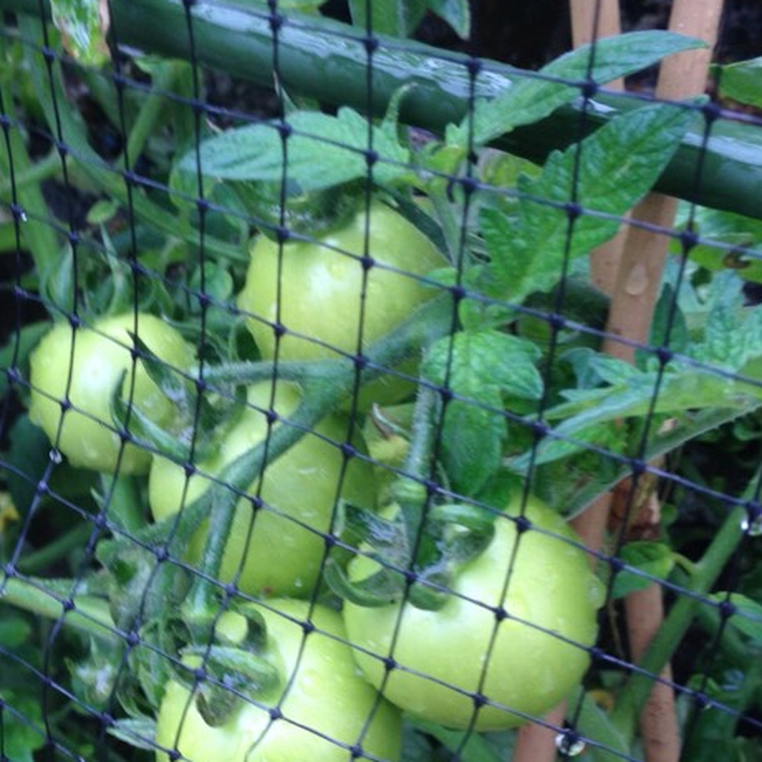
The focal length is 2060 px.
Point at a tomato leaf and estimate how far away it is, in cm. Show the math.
Position in the image: (565, 83)
Endpoints: (446, 139), (698, 40)
Size in pixels = √((698 - 446)² + (139 - 40)²) = 271 px
Physical size ≈ 6.5 cm
Depth = focal length × physical size / size in pixels = 2060 × 6.5 / 271 = 49.4 cm
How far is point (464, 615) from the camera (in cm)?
51.7
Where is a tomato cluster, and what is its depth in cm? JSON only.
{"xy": [280, 545], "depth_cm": 56.0}
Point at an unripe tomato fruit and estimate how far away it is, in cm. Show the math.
Position in the image: (479, 636)
Endpoints: (373, 683), (595, 577)
Size in pixels = √((595 - 373)² + (683 - 577)²) = 246 px
Physical size ≈ 6.2 cm
Depth = focal length × physical size / size in pixels = 2060 × 6.2 / 246 = 51.9 cm
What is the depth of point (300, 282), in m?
0.550
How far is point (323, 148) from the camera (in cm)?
52.0
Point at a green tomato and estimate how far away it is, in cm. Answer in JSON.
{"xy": [285, 742], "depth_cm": 53.9}
